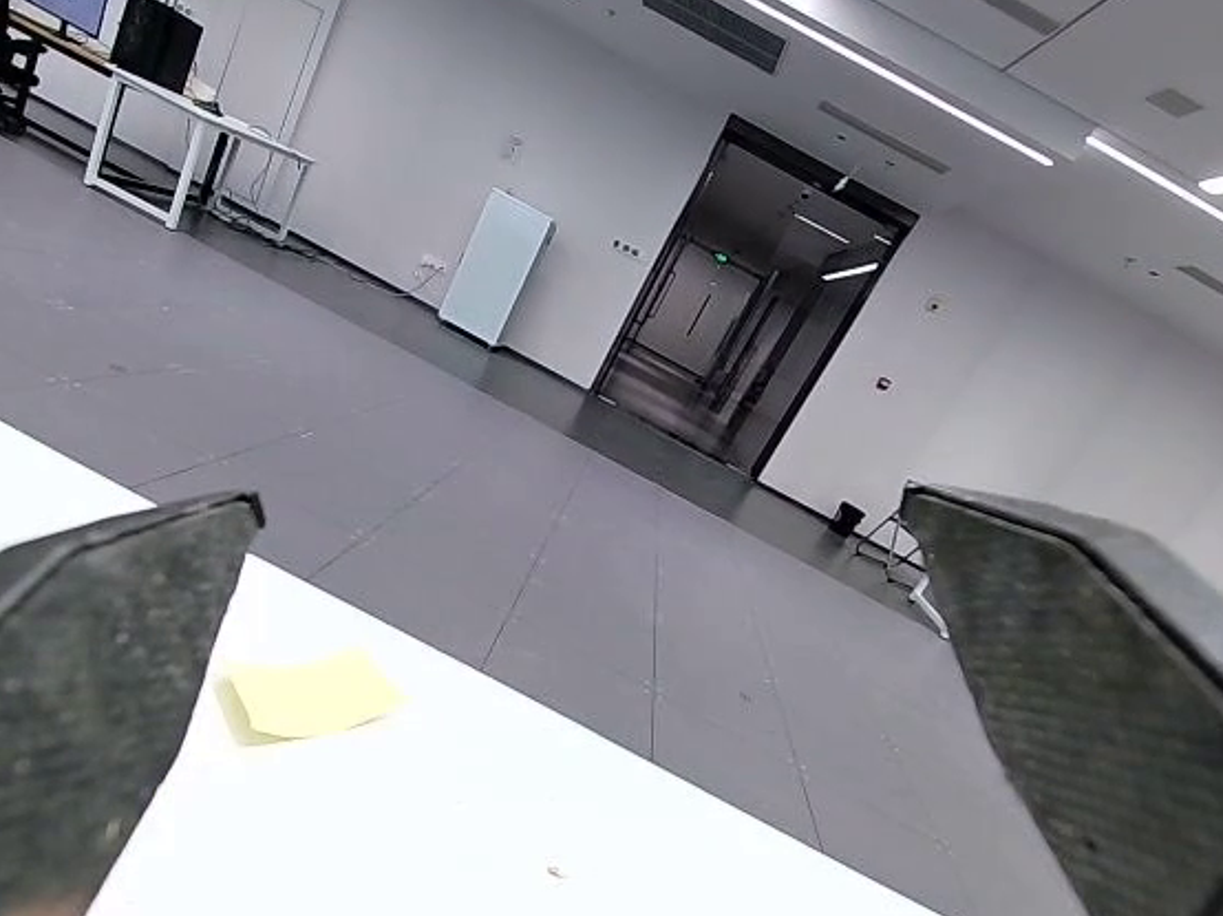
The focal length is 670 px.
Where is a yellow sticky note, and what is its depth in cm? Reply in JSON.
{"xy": [341, 691], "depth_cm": 36.9}
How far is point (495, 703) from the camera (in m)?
0.421
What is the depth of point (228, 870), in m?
0.261
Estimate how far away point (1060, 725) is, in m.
0.065
